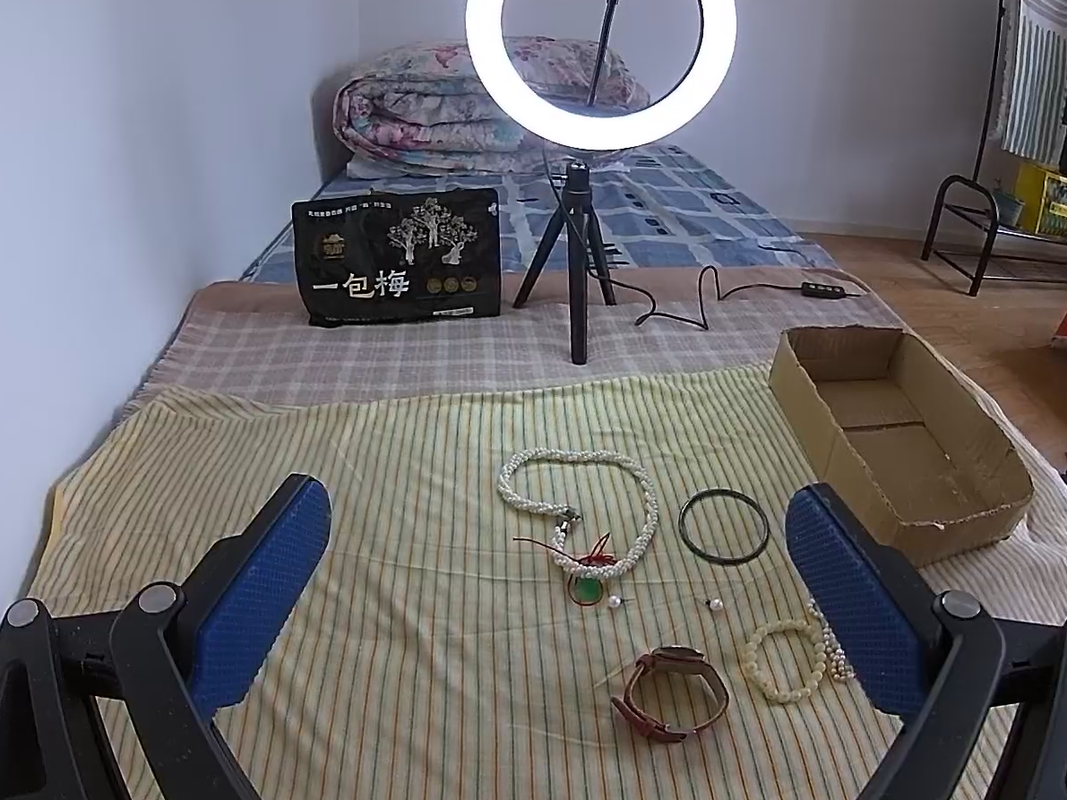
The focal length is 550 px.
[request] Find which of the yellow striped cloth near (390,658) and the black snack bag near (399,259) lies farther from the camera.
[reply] The black snack bag.
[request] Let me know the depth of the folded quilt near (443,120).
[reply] 46.3 inches.
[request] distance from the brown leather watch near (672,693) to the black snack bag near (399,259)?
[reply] 19.5 inches.
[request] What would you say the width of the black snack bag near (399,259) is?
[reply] 5.7 inches.
